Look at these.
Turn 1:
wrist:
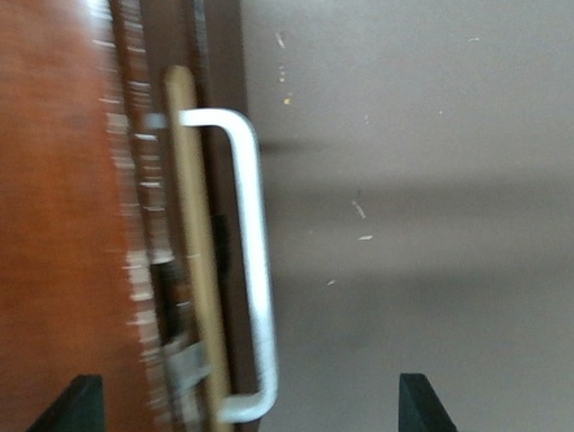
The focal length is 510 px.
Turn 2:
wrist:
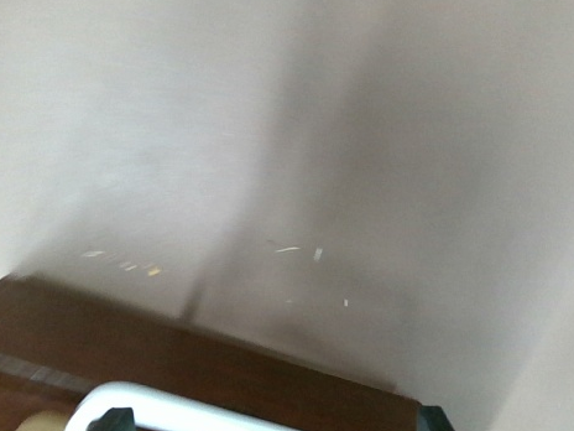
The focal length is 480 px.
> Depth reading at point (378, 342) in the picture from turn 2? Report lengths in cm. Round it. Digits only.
39
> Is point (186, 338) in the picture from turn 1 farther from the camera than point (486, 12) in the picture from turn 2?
No.
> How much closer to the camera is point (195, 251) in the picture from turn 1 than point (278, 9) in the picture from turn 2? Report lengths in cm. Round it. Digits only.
9
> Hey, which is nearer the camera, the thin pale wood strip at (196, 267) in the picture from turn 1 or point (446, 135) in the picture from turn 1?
thin pale wood strip at (196, 267) in the picture from turn 1
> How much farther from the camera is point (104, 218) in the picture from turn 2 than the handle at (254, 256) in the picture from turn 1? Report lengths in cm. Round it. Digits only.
10
